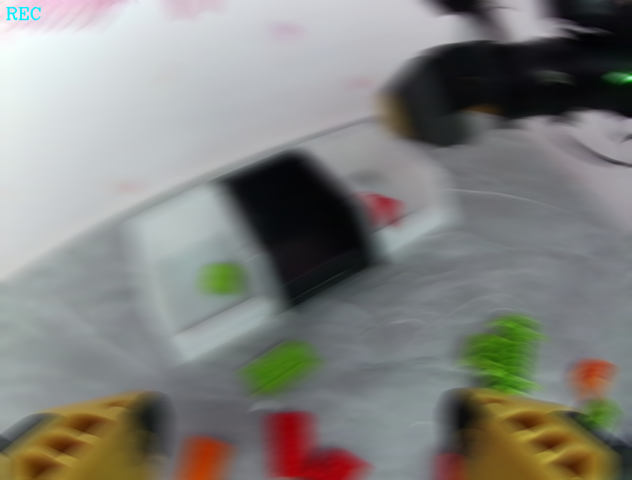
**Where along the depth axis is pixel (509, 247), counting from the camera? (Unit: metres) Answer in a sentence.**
The depth is 0.393 m.

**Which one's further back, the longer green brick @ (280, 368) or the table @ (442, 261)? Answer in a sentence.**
The table is the more distant one.

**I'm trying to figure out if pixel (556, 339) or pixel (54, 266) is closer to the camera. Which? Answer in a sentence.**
Pixel (556, 339) is nearer.

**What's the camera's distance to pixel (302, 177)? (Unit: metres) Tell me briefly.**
0.436 m.

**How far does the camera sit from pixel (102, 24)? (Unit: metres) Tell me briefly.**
Roughly 0.303 m from the viewpoint.

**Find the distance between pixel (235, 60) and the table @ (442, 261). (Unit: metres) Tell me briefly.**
approx 0.428 m

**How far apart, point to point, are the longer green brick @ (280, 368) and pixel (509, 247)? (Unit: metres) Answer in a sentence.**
It's about 0.338 m.

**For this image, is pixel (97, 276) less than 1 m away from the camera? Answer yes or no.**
Yes.

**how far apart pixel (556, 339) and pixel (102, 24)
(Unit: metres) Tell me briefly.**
Around 0.731 m.

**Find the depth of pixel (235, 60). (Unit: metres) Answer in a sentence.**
That's 0.450 m.

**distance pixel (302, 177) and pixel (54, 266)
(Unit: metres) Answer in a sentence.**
They're about 0.451 m apart.

